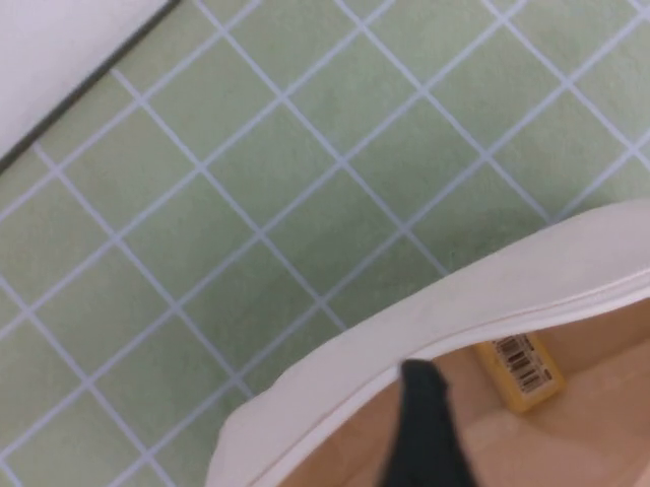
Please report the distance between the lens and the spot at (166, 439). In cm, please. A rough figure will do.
That's 28 cm.
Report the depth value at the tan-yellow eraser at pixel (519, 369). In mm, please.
The camera is 274 mm from the tan-yellow eraser at pixel (519, 369).
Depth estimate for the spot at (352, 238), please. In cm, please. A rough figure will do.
Approximately 29 cm.
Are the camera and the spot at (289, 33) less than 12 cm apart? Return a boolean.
False
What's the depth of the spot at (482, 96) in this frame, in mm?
The spot at (482, 96) sits about 300 mm away.
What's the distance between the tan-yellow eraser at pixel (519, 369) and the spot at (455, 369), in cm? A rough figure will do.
Approximately 3 cm.
